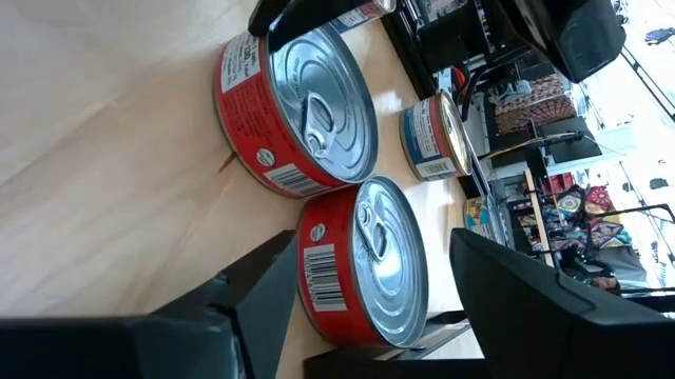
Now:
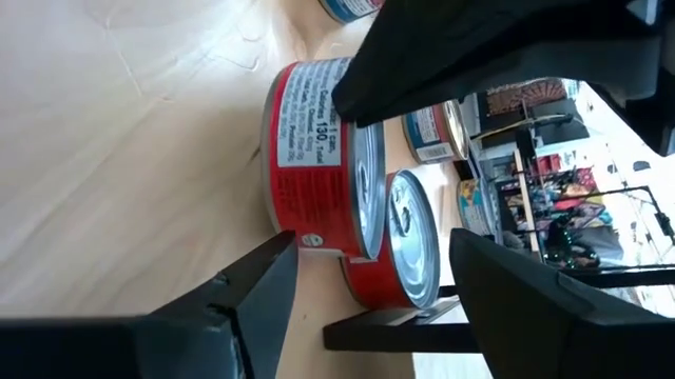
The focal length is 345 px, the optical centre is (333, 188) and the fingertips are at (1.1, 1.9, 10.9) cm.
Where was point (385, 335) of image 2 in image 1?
[370, 369]
